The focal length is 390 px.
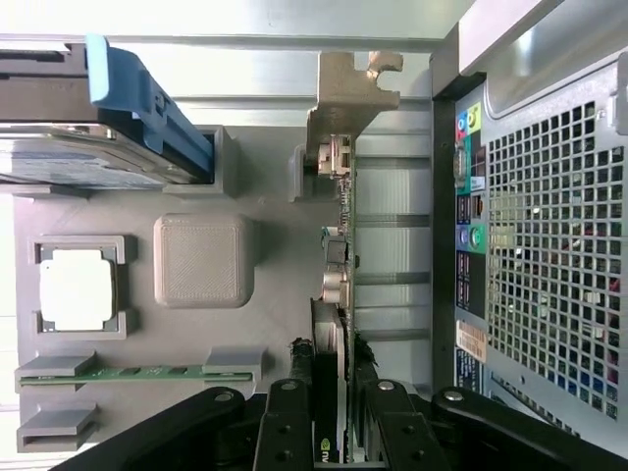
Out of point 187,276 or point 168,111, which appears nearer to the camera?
point 187,276

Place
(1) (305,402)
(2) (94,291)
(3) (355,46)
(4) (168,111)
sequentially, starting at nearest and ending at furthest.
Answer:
(1) (305,402) < (4) (168,111) < (2) (94,291) < (3) (355,46)

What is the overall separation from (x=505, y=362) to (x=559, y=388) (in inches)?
1.57

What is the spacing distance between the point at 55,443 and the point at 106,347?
0.192 feet

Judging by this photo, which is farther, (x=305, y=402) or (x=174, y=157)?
(x=174, y=157)

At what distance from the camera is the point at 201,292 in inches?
4.52

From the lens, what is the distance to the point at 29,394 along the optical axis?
0.247 metres

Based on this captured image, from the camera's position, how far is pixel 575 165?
14.8 centimetres

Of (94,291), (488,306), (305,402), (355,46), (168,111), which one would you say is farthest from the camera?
(355,46)

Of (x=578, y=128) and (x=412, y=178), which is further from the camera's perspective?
(x=412, y=178)

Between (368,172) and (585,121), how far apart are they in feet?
0.456

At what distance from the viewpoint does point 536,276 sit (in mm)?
171

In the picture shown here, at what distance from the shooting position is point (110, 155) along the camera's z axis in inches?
5.39

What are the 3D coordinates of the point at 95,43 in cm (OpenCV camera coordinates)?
(-5.3, -4.8, 9.3)

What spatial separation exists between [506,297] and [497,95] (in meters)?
0.106

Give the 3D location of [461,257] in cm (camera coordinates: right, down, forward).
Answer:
(9.4, 1.1, 24.4)

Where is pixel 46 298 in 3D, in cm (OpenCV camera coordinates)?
(-16.2, 3.6, 23.2)

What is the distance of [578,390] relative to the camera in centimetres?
14.6

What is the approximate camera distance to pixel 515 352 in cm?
18.9

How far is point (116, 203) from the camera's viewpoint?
0.246m

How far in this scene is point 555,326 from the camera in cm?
15.9

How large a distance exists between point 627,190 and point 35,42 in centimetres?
33.2

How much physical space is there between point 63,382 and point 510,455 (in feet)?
0.774
